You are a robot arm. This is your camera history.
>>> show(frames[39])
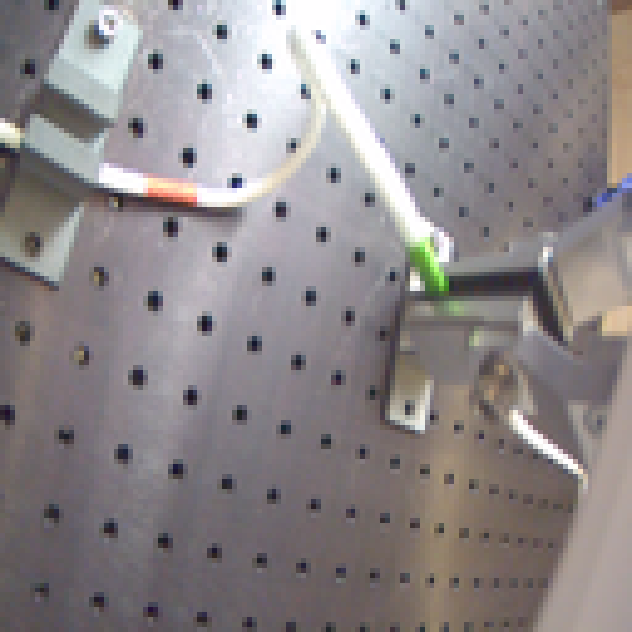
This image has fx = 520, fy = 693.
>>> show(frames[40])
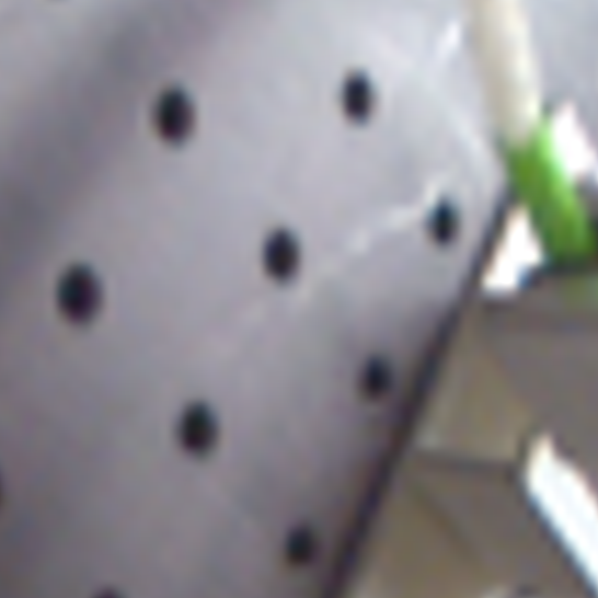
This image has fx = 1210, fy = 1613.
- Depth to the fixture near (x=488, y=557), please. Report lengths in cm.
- Along the camera's viewing axis, the fixture near (x=488, y=557) is 20.4 cm out.
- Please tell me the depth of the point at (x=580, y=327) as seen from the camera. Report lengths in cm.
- The point at (x=580, y=327) has a depth from the camera of 12.5 cm.
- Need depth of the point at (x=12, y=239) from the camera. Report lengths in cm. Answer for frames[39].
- Seen from the camera, the point at (x=12, y=239) lies at a depth of 16.8 cm.
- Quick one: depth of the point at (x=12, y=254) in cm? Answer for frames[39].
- The distance from the camera to the point at (x=12, y=254) is 16.8 cm.
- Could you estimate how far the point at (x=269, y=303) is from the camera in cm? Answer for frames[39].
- The photo places the point at (x=269, y=303) at a depth of 23.7 cm.
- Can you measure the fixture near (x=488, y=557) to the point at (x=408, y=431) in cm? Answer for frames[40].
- Between the fixture near (x=488, y=557) and the point at (x=408, y=431), the distance is 2.2 cm.
